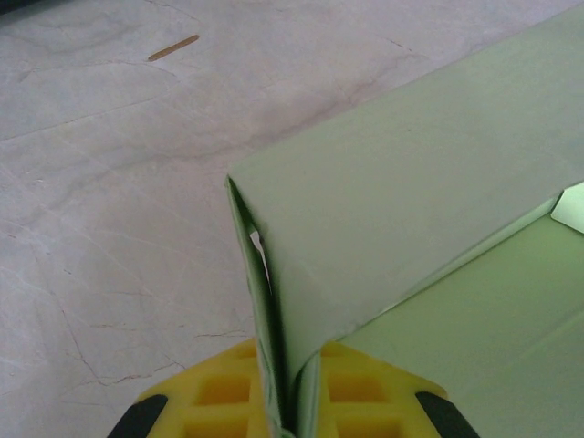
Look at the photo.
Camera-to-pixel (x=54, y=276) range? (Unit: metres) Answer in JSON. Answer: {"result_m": 0.186}
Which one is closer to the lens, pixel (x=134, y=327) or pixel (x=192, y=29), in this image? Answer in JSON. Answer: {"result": "pixel (x=134, y=327)"}
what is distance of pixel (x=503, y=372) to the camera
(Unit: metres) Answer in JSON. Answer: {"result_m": 0.169}
